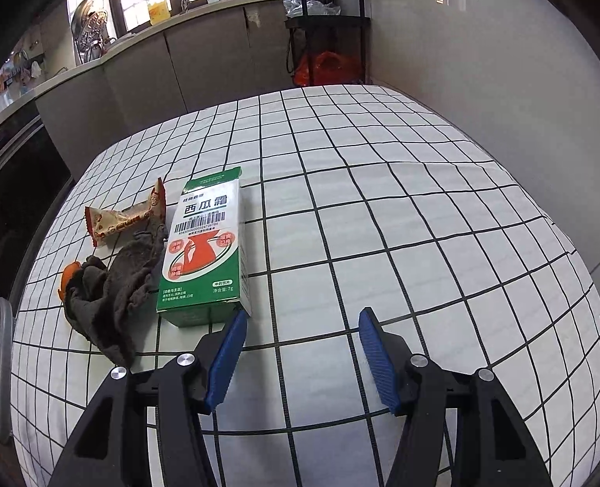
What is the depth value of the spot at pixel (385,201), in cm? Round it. 18 centimetres
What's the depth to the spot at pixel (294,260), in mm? 152 millimetres
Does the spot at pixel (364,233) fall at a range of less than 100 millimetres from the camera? no
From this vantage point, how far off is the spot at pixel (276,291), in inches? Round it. 6 inches
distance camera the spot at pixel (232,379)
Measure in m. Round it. 0.11 metres
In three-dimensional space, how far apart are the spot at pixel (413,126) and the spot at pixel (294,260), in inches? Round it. 10 inches
